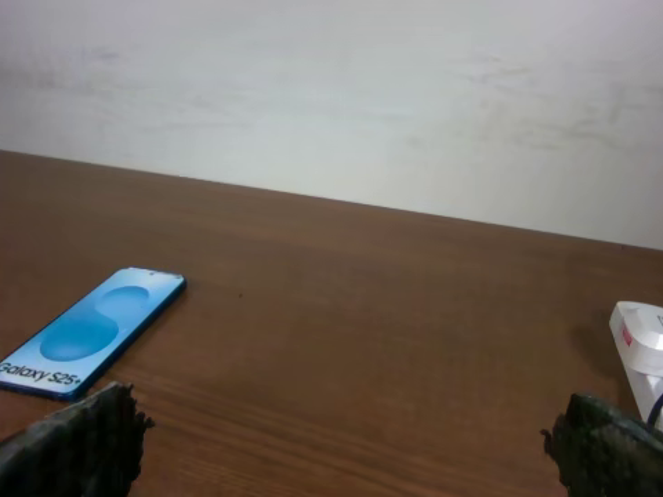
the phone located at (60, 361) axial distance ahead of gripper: 0.193 m.
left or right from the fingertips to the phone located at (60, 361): Left.
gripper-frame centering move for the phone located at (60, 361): 0.219 m to the left, 0.143 m down.
